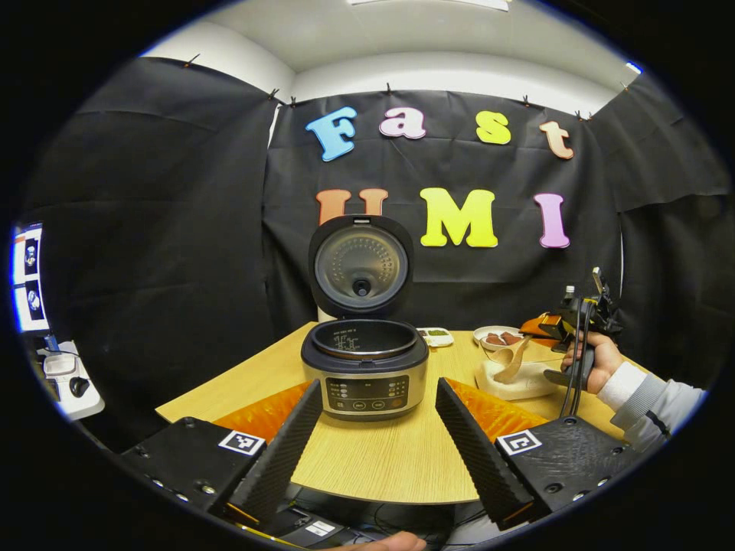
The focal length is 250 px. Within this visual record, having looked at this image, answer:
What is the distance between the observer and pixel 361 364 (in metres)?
0.34

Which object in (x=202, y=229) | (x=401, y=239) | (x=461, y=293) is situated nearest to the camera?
(x=401, y=239)

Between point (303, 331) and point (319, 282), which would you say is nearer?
point (319, 282)

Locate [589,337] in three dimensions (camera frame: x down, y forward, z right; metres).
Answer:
(0.107, 0.242, 0.332)

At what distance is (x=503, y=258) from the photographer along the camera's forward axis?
898mm

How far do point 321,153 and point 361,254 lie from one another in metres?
0.80

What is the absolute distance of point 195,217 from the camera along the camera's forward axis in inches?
28.72

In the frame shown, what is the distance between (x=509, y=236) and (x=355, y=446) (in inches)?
39.02

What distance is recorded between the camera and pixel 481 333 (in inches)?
29.94

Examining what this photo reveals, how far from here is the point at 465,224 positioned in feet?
3.03

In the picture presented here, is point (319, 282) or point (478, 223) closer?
point (319, 282)

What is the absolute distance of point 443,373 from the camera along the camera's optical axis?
1.710 feet

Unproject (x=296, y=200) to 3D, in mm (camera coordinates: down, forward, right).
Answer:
(-370, 998, -315)

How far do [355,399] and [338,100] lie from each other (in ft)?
4.72

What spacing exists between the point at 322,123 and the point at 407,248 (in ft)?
3.27

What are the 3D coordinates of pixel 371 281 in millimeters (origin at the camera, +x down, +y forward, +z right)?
(14, 521, 9)

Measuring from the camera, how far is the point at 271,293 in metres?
1.04

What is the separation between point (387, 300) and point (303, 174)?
2.701 ft

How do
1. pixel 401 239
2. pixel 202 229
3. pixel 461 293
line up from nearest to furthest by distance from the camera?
1. pixel 401 239
2. pixel 202 229
3. pixel 461 293

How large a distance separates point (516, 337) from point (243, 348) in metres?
1.06

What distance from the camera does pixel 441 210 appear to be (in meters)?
0.94

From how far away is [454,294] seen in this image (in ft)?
3.10

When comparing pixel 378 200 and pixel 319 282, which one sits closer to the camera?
pixel 319 282
